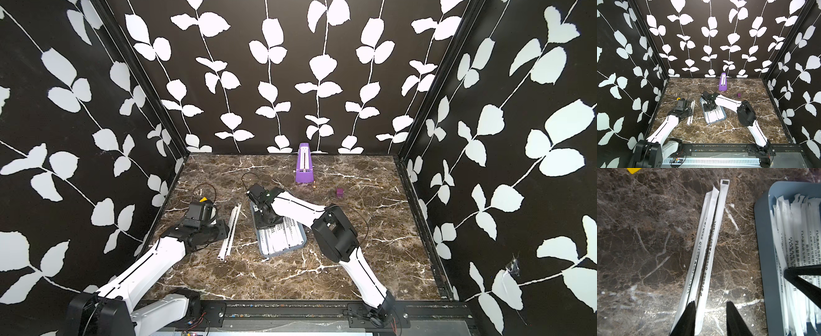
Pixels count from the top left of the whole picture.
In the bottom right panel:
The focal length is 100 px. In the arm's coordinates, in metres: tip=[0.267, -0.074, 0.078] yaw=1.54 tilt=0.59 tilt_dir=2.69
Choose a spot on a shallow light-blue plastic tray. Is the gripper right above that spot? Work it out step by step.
Shallow light-blue plastic tray: at (763, 254)
Where the gripper would land: (698, 287)
Offset right in the image ≈ 0.111 m
Offset up in the image ≈ 0.045 m
Image right, in the arm's axes = (cos(yaw), sin(yaw)) = (cos(1.54), sin(1.54)) = (0.031, 1.000)
Image up, in the arm's axes = (-sin(yaw), cos(yaw)) = (-1.000, 0.031)
Move = offset right * image right + offset up * image up = 0.111 * (0.031, 1.000) + 0.045 * (-1.000, 0.031) = (-0.042, 0.112) m
Target = tip + move = (0.267, -0.074) + (-0.042, 0.112) = (0.225, 0.038) m
Distance to move = sqrt((-0.042)^2 + 0.112^2) = 0.120 m
Lined up (within 0.02 m)? 0.120 >= 0.02, so no
